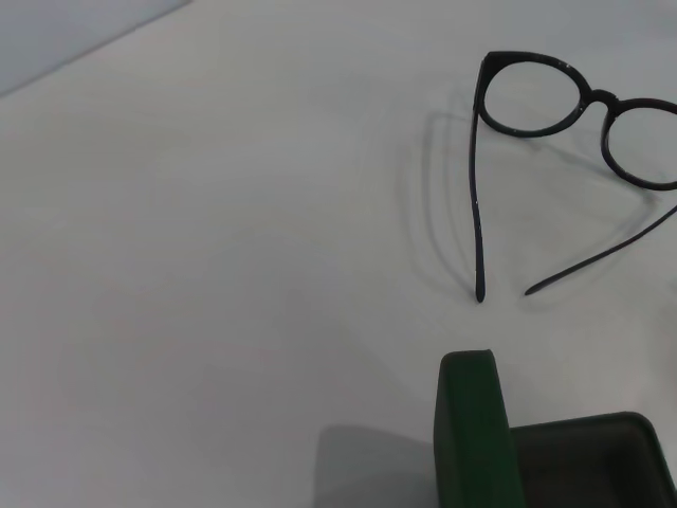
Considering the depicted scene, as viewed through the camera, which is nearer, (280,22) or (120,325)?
(120,325)

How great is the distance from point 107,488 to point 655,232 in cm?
32.2

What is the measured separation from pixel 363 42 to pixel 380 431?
0.279 meters

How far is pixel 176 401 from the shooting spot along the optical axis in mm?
269

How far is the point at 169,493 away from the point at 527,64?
0.374 meters

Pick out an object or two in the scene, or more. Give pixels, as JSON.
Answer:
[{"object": "black glasses", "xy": [600, 96]}, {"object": "case", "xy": [476, 434]}]

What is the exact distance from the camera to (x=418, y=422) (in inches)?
11.10

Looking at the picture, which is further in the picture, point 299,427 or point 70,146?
point 70,146

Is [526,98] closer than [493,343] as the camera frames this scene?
No

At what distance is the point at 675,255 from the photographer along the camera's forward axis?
14.65 inches

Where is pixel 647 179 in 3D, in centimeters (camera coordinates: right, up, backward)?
(19.9, 4.9, -40.9)

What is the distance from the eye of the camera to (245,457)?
0.260 metres

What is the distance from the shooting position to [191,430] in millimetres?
263

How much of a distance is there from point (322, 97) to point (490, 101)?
11.5 cm

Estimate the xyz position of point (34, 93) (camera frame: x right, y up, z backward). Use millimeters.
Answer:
(-164, 90, -359)

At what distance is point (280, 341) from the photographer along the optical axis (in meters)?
0.294

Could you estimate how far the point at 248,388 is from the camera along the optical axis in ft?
0.911

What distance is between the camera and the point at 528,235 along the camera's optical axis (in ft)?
1.187
